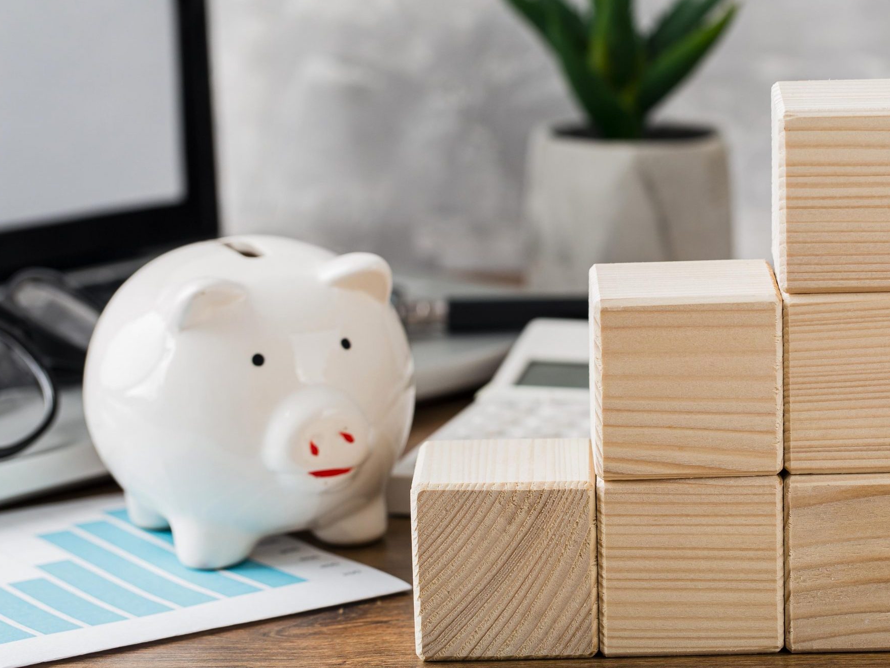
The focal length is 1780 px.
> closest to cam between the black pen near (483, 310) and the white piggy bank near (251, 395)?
The white piggy bank
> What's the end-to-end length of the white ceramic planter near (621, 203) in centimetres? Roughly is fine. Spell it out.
Eight centimetres
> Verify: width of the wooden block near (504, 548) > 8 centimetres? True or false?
False
